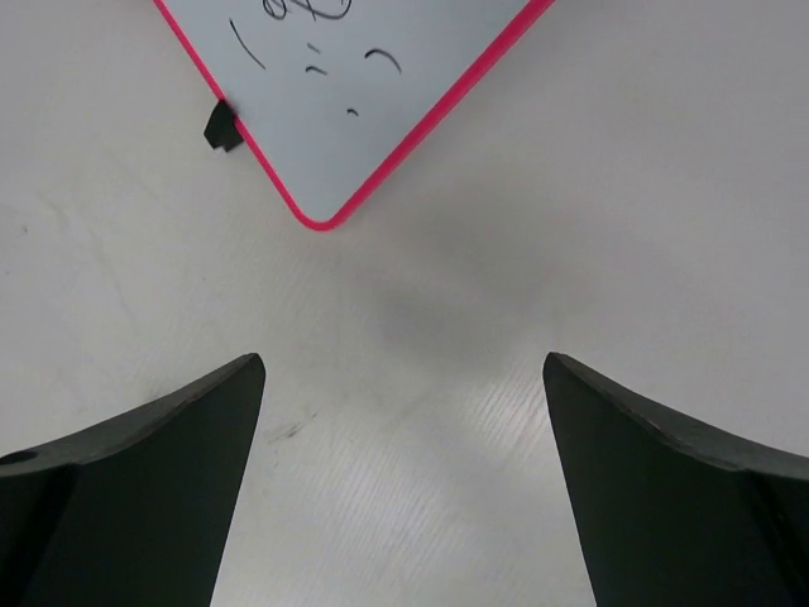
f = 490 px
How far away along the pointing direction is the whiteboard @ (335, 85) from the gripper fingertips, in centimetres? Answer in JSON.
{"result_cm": 17}
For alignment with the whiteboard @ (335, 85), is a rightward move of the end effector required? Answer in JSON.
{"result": false}
